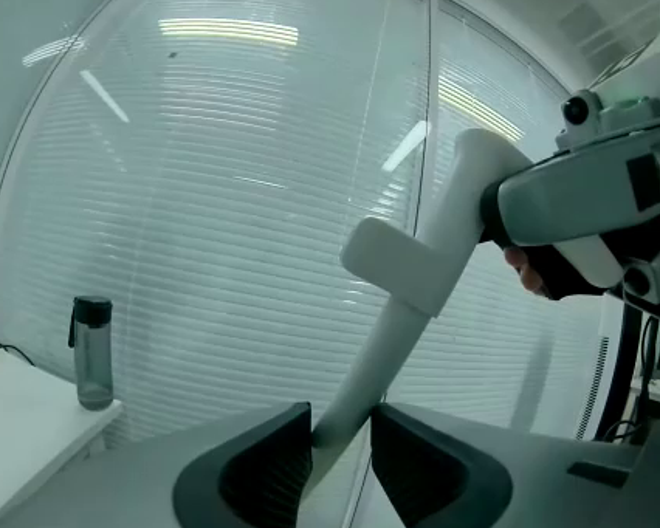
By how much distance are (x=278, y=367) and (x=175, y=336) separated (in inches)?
8.95

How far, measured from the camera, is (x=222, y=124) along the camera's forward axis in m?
0.463

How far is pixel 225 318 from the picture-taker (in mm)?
448

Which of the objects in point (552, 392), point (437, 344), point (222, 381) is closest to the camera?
point (222, 381)

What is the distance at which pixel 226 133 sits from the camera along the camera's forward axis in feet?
1.523

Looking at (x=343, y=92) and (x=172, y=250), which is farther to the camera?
(x=343, y=92)

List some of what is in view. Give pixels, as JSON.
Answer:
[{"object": "pale handle", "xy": [383, 361]}]

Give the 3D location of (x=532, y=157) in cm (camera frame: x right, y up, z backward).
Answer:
(67.6, 39.0, -60.7)

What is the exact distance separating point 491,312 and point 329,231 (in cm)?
49.0

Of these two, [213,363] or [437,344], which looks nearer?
[213,363]

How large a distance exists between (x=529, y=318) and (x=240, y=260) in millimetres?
830

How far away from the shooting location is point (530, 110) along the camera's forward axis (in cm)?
62.7

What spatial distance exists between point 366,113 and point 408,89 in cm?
16.9

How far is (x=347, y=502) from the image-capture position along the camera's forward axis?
1.421 ft

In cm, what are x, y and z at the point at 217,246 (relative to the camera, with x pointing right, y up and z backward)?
(-22.7, 3.8, -45.3)

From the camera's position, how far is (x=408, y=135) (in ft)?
1.758

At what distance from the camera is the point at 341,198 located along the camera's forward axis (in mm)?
498

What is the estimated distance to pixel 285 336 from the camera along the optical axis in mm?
464
